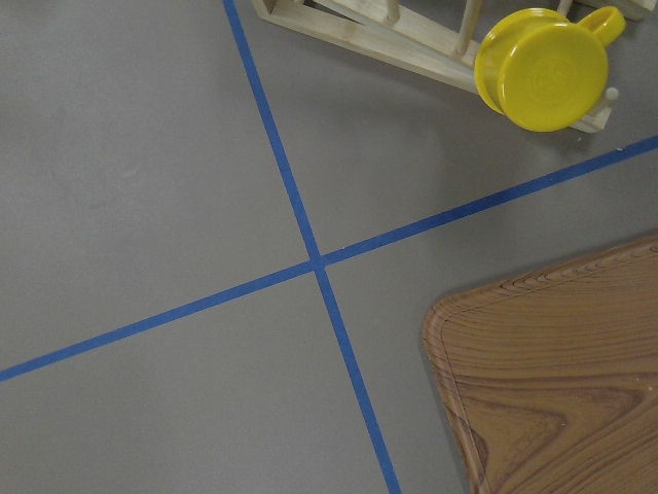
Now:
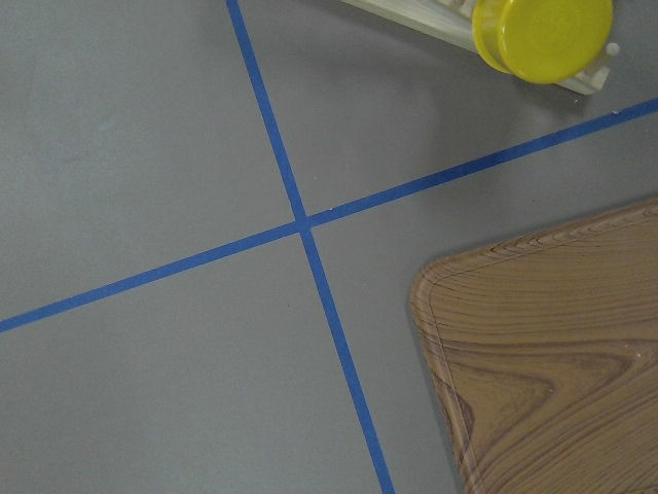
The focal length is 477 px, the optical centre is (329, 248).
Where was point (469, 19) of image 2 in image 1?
[471, 67]
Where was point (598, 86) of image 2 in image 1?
[601, 126]
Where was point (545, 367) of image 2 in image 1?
[557, 401]
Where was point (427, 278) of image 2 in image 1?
[438, 314]
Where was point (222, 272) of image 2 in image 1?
[241, 310]
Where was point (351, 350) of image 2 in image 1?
[366, 385]
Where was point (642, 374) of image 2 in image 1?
[654, 407]
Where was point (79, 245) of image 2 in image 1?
[106, 286]
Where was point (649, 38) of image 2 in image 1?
[650, 76]
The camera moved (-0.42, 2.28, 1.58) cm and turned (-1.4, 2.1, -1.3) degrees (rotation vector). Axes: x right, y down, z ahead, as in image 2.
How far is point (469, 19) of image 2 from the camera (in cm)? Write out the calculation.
In image 1: (471, 67)
Lens distortion: small
With the camera's turn undone = (471, 67) rotated by (1.4, -2.1, 1.3) degrees = (458, 59)
Shift in y = 59 - 19 = 40 px
Pixels from centre = 59 - 248 = -189 px
Depth = (focal length * move down - pixels from centre * move ahead) / shift = (477 * 2.28 - (-189) * 1.58) / 40 = (1087.56 - (-298.62)) / 40 = 1386.18 / 40 = 34.7 cm
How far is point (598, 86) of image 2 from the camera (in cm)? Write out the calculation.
In image 1: (601, 126)
Lens distortion: small
With the camera's turn undone = (601, 126) rotated by (1.4, -2.1, 1.3) degrees = (583, 122)
Shift in y = 122 - 86 = 36 px
Pixels from centre = 122 - 248 = -126 px
Depth = (focal length * move down - pixels from centre * move ahead) / shift = (477 * 2.28 - (-126) * 1.58) / 36 = (1087.56 - (-199.08)) / 36 = 1286.64 / 36 = 35.7 cm
